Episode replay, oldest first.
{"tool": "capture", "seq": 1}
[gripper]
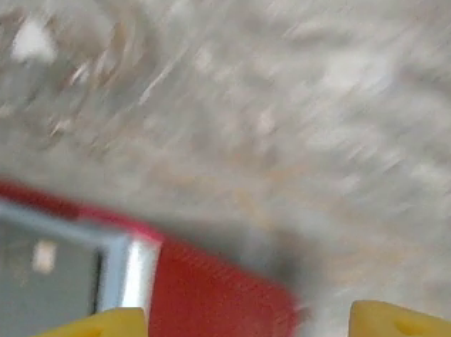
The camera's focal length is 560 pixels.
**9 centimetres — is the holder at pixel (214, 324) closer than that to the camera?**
No.

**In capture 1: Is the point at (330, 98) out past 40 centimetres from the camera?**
No.

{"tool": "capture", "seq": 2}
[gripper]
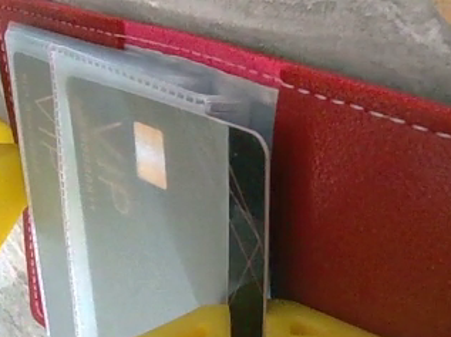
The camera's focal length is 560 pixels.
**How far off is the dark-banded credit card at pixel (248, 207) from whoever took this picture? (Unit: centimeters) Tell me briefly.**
Looks like 8.6 centimetres.

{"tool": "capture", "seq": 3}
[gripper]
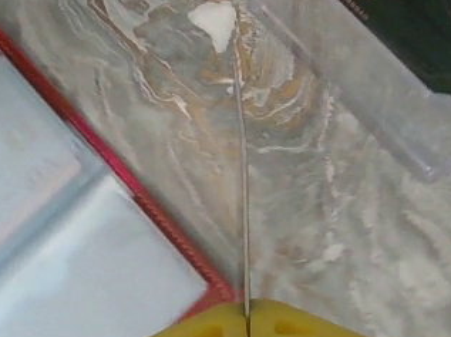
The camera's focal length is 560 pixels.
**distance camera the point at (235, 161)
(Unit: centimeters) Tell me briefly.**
About 22.7 centimetres.

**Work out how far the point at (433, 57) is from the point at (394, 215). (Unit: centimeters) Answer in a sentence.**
I get 6.5 centimetres.

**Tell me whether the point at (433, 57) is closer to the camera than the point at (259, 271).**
Yes.

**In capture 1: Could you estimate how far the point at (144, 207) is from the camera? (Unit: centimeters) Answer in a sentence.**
I'd estimate 22.0 centimetres.

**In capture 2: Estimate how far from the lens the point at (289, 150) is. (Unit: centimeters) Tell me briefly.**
Somewhere near 8.4 centimetres.

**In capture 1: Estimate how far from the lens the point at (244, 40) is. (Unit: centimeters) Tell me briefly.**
19.4 centimetres or so.

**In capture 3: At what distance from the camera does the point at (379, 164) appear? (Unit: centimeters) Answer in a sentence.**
That's 22.1 centimetres.

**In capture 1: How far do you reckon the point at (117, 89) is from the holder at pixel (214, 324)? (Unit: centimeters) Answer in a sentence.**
My estimate is 9.5 centimetres.

